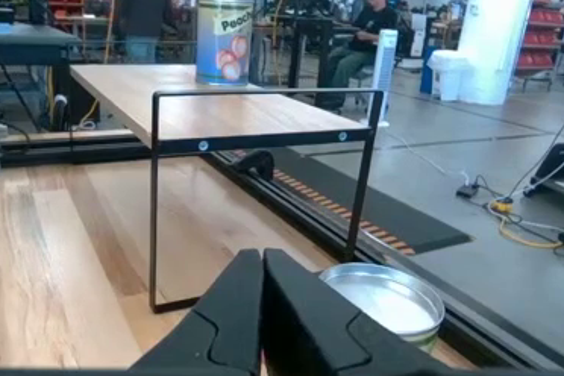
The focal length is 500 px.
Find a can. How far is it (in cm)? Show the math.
Location: (225, 18)
Opposite edges: (198, 40), (251, 43)
Span in pixels = √((251 - 198)² + (43 - 40)²) = 53 px
Actual span ≈ 6.2 cm
Distance = focal length × actual span / span in pixels = 500 × 6.2 / 53 = 58.5 cm
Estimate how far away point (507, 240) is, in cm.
253.3
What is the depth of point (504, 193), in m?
3.120
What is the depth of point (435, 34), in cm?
443.6
